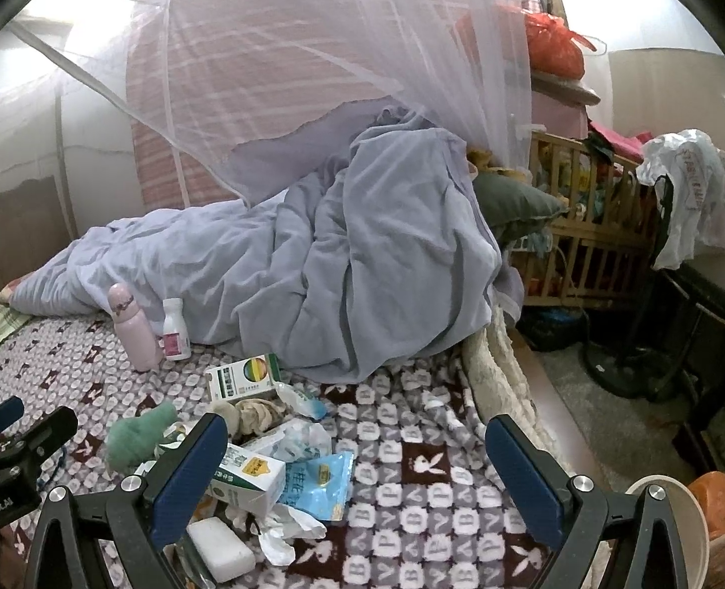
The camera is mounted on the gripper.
Query: Looking at this photo, what's the depth of the spot at column 166, row 283? Use a full sentence.
Result: The range from the camera to the spot at column 166, row 283 is 49.0 centimeters.
Query: what depth is the spot at column 223, row 413 at
Use a full sentence.
Result: The spot at column 223, row 413 sits 29.0 centimeters from the camera.
Query: the spot at column 534, row 494 further than 3.7 centimeters from cam
Result: yes
Query: Is the spot at column 455, row 241 farther from the camera than the spot at column 477, row 508, or is it the other way around? Use a full sentence.
Result: Of the spot at column 455, row 241 and the spot at column 477, row 508, the one sitting further away is the spot at column 455, row 241.
Query: What is the distance between the camera and the spot at column 242, row 551? Use a full sentence.
Result: Along the camera's viewing axis, the spot at column 242, row 551 is 16.9 centimeters out.
